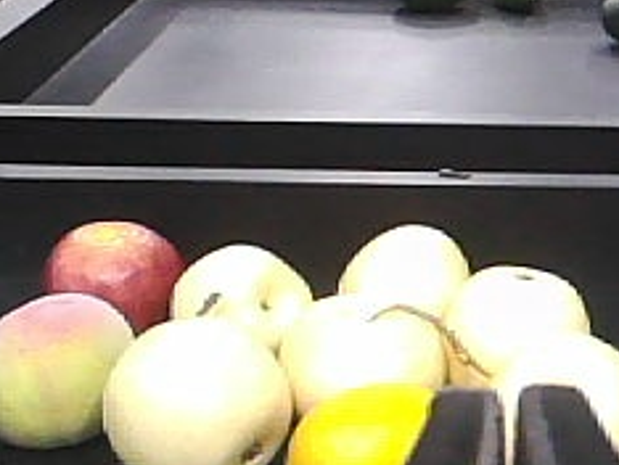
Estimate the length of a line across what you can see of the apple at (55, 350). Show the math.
Real size ≈ 8.0 cm
Edge pixels: (21, 445), (76, 293)
Apparent size = sqrt((76 - 21)^2 + (445 - 293)^2) = 162 px
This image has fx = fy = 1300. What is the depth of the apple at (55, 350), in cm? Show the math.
Distance from the camera = focal length * real size / apparent size = 1300 * 8.0 / 162 = 64.2 cm
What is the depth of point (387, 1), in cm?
156.4
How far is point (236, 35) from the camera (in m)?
1.39
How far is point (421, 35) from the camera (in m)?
1.42
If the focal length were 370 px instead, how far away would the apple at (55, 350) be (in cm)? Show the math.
Distance from the camera = focal length * real size / apparent size = 370 * 8.0 / 162 = 18.3 cm
